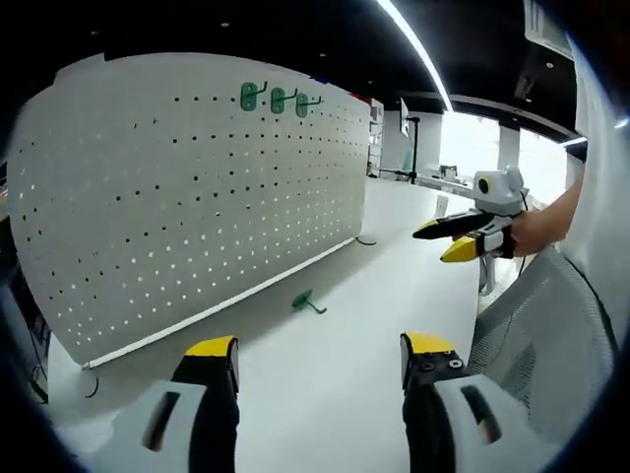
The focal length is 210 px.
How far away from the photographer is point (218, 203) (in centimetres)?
25.3

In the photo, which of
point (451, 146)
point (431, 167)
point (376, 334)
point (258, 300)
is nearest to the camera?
point (376, 334)

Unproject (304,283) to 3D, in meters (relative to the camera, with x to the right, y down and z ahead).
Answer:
(-0.024, 0.080, 0.384)

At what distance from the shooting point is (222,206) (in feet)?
0.854

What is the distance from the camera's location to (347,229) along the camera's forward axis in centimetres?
53.3

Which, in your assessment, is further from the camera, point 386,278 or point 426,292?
point 386,278

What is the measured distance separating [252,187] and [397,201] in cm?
94.1

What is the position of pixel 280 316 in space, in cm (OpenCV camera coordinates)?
(-5.8, 11.6, 30.1)

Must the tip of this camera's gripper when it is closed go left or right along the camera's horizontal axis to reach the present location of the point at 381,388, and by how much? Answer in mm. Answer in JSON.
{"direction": "right", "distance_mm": 76}

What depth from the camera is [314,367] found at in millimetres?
221

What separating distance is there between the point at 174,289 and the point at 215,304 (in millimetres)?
76

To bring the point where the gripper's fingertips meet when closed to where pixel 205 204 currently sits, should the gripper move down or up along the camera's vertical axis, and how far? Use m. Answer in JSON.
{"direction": "up", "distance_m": 0.097}

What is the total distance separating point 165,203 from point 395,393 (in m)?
0.348

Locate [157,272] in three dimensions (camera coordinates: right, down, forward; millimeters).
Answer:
(-205, 41, 208)

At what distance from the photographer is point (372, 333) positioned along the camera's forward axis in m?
0.272

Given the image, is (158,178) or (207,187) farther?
(207,187)

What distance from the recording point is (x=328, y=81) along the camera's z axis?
130.43 inches

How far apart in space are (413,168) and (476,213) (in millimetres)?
2047

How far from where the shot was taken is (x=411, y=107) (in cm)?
452.5

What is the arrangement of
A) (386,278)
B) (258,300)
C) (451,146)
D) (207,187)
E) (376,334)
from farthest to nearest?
(451,146)
(386,278)
(258,300)
(376,334)
(207,187)

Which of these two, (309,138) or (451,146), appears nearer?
(309,138)

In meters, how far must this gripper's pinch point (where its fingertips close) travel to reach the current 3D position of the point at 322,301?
0.221

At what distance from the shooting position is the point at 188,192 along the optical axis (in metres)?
0.216

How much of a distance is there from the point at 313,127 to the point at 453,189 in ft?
12.039

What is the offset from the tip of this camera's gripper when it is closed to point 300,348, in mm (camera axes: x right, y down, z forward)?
(-20, 90, 123)

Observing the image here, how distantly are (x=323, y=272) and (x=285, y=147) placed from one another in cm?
24.8

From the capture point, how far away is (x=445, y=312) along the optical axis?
29.9cm
